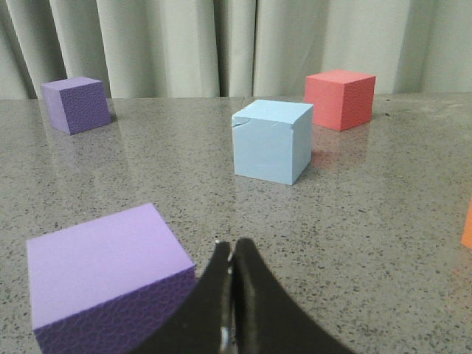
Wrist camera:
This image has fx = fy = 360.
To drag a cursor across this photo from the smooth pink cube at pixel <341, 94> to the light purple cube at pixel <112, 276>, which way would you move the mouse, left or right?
left
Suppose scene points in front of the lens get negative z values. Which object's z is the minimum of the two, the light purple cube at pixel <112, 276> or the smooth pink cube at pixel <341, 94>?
the smooth pink cube
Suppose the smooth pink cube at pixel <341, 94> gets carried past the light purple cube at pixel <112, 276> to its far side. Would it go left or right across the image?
left
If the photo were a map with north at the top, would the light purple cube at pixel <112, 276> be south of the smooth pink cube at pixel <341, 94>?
yes
